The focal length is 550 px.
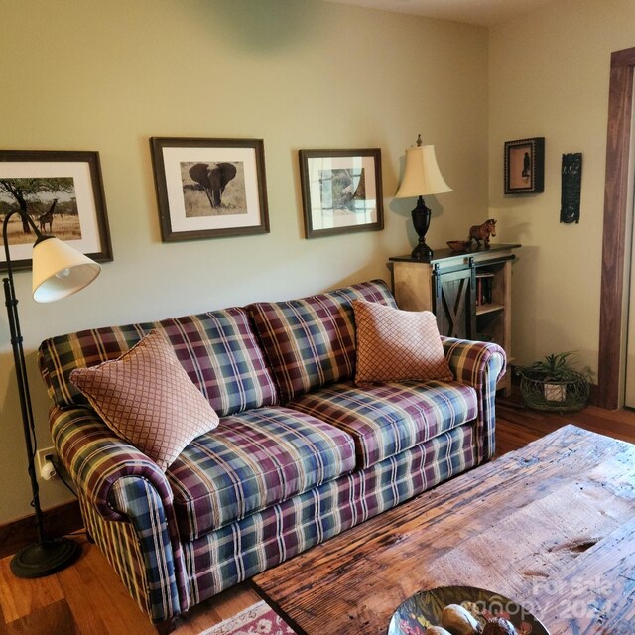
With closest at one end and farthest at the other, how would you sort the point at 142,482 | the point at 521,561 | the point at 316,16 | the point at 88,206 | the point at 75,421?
the point at 521,561 → the point at 142,482 → the point at 75,421 → the point at 88,206 → the point at 316,16

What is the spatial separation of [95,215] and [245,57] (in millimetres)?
1087

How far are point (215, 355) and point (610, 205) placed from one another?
239 centimetres

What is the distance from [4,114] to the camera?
219 cm

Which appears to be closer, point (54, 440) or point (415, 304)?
point (54, 440)

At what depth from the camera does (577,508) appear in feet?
5.11

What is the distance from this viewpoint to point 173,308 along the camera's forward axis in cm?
269

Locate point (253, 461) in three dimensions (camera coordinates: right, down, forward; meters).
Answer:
(-0.22, 0.50, 1.94)

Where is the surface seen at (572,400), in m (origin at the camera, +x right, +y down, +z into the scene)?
(1.55, 0.50, 3.37)

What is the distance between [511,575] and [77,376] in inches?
58.8

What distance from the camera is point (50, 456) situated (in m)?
2.40

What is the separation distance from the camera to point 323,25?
2975 mm

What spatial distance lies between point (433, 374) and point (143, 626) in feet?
5.21

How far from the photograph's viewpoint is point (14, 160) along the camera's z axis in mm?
2211

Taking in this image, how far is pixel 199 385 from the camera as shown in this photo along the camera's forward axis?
7.69 feet

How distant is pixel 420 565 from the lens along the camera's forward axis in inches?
54.1

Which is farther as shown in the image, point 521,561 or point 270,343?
point 270,343

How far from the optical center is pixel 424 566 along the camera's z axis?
4.49 feet

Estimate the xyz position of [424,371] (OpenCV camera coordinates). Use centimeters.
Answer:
(51, 26, 266)

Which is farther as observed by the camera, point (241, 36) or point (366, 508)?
point (241, 36)

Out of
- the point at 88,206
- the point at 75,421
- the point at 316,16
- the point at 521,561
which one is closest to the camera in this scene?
the point at 521,561

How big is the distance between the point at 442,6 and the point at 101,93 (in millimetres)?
2015

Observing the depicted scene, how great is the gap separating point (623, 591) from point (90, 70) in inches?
102
